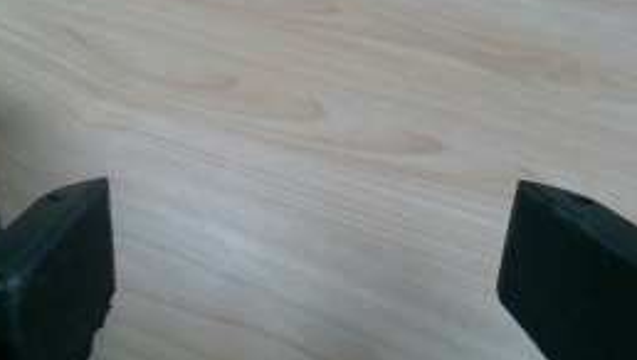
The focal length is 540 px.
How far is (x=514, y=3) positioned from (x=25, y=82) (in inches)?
9.15

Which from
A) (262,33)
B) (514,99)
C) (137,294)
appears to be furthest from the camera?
(262,33)

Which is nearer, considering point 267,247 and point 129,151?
point 267,247

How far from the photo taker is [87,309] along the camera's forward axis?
0.281 feet

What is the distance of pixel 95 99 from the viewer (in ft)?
0.751

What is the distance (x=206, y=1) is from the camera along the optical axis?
0.268 metres

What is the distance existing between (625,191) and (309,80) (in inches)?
5.02

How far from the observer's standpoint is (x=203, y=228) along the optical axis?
0.194 meters

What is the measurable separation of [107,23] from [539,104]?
0.663 ft

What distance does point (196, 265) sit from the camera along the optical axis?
0.185 metres

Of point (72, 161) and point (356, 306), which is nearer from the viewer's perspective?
point (356, 306)

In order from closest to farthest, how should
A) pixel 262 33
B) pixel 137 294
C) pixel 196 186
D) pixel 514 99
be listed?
pixel 137 294 < pixel 196 186 < pixel 514 99 < pixel 262 33

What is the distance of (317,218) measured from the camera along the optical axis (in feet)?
0.648

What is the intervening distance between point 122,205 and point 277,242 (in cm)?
6.2

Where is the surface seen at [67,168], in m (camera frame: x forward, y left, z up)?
(0.207, 0.102, 0.005)

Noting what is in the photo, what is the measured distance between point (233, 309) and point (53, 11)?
0.629 feet

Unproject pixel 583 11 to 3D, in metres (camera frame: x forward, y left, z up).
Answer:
(0.264, -0.121, 0.078)

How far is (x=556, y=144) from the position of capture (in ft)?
0.720

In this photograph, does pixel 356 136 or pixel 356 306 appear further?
pixel 356 136

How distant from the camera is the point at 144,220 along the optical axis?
0.195m

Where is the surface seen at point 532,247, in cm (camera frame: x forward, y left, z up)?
(10.0, -3.7, -1.2)

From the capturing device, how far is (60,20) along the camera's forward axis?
259mm

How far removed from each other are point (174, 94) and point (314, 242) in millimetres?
95
